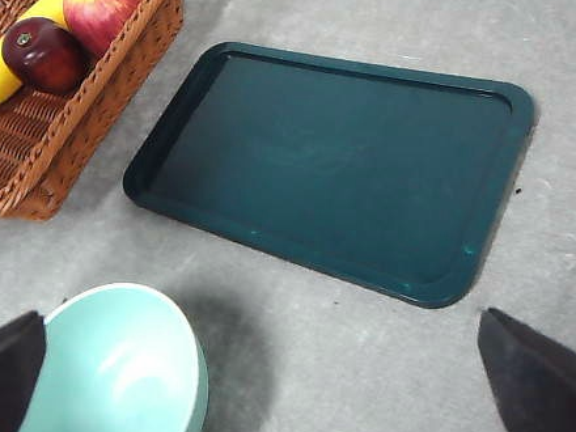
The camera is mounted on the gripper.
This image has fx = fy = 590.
> Please report the distance between the lens and the smooth teal bowl located at 109,393. Round it.
~15 inches
> How far from the camera would you say the point at 208,396 is? Round it.
~14 inches
> From where this photo was taken, how far away is the point at 420,130? Round it.
~16 inches
> What's the range from the camera to the point at 42,233? Round it.
~18 inches
> Which is the far one, the point at 203,327 or the point at 165,28?
the point at 165,28
